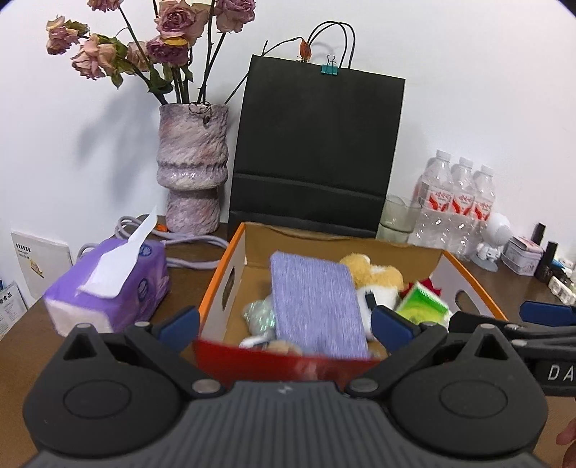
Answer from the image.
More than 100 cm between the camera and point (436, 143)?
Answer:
No
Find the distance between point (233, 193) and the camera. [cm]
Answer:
43.5 cm
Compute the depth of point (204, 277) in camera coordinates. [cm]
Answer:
37.8 cm
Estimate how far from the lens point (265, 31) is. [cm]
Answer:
41.0 cm
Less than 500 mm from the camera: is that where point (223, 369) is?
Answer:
Yes
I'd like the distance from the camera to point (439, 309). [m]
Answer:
0.256 m
